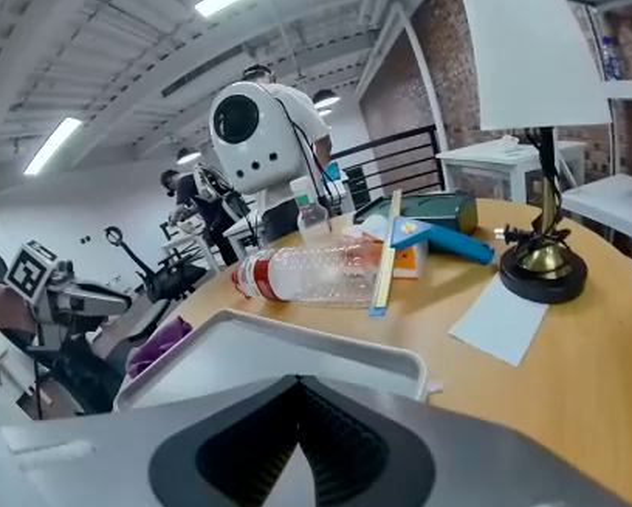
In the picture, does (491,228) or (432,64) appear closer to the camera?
(491,228)

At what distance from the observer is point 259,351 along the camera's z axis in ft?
1.044

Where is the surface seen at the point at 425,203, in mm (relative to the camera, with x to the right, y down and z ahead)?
(229, -105, 465)

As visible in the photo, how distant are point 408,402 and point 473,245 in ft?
1.150

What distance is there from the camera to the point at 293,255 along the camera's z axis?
0.406 meters

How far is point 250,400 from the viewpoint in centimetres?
7.8

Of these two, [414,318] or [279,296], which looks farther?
[279,296]

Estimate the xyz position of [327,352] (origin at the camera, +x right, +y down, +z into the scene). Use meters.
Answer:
(0.015, 0.123, 0.274)

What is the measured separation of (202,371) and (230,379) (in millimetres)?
66

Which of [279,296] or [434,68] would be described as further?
[434,68]

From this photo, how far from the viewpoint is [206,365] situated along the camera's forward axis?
324 mm

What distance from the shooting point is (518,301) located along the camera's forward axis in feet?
0.815

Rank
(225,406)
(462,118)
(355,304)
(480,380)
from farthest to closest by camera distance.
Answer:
1. (462,118)
2. (355,304)
3. (480,380)
4. (225,406)

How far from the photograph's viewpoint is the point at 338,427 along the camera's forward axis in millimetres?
73

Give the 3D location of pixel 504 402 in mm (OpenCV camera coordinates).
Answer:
(174, 133, 158)

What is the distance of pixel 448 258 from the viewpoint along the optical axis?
1.283 ft

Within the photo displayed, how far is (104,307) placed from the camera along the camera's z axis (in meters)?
0.279

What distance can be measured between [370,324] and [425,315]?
7.6cm

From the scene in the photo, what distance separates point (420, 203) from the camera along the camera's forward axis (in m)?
0.471

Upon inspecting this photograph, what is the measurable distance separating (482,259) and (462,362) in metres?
0.198

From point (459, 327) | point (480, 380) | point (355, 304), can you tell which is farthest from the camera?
point (355, 304)

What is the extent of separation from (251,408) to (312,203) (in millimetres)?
422

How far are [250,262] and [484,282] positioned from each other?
404mm
